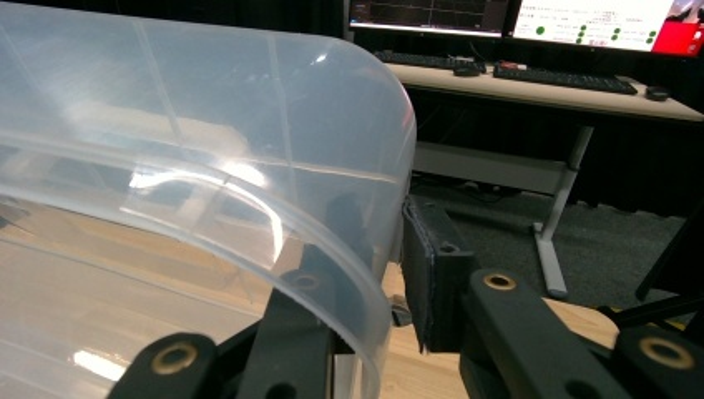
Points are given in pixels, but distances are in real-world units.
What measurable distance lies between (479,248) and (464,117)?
631 mm

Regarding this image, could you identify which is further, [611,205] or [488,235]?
[611,205]

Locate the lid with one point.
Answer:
[206, 150]

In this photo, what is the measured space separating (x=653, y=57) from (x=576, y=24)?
30.9 centimetres

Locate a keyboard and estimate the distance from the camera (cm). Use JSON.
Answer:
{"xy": [548, 78], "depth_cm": 120.8}

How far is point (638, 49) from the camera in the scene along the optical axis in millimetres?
1289

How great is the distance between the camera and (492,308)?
2.44 inches

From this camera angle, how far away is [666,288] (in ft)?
3.502

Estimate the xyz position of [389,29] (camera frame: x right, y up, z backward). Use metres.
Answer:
(0.158, 0.701, -1.467)

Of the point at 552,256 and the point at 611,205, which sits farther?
the point at 611,205

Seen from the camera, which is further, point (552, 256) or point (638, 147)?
point (638, 147)

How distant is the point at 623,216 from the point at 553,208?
0.690 meters

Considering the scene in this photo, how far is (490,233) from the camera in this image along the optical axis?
5.655ft

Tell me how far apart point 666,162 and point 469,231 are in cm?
105.4

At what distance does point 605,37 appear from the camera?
4.247 feet

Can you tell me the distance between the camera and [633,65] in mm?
1368

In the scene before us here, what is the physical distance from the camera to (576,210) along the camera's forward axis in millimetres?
1952

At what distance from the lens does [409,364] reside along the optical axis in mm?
354

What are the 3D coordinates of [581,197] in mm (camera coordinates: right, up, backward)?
(1261, 22, -1952)
